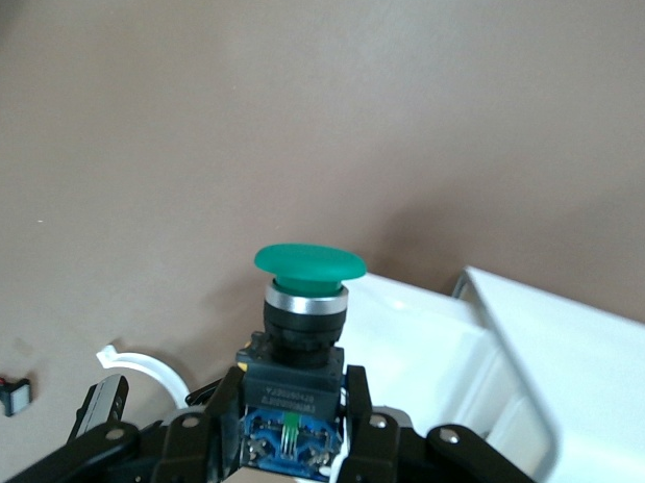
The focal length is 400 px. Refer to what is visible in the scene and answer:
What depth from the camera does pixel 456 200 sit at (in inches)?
17.89

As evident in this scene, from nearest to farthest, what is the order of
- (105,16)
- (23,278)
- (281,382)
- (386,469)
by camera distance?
(386,469) < (281,382) < (105,16) < (23,278)

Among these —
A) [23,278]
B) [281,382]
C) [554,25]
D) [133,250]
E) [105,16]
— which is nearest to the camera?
[281,382]

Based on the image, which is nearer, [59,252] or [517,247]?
[517,247]

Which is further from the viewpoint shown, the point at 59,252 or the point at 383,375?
the point at 59,252

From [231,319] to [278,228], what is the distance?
0.148 m

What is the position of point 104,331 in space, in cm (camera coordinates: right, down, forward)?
(-31.7, 13.1, 58.4)

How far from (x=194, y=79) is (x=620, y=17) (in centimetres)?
43.4

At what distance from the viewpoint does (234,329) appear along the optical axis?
552mm

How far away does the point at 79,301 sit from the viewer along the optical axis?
573 millimetres

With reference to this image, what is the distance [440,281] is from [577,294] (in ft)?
0.521

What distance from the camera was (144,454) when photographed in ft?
0.356

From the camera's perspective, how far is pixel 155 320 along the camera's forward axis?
56.5cm

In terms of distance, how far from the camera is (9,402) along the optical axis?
60.9cm

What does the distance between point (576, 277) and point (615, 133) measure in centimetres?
16.1

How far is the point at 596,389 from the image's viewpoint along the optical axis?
311 millimetres

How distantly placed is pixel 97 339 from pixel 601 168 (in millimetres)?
686

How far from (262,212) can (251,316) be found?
0.146 m

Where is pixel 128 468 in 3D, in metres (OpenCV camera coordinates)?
(-0.050, 0.059, 0.103)

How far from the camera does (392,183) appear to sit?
459 mm

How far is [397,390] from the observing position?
446 millimetres

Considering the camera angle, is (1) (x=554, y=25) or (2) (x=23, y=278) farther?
(2) (x=23, y=278)

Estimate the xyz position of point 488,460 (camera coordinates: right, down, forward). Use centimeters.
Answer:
(4.1, 5.4, 9.8)
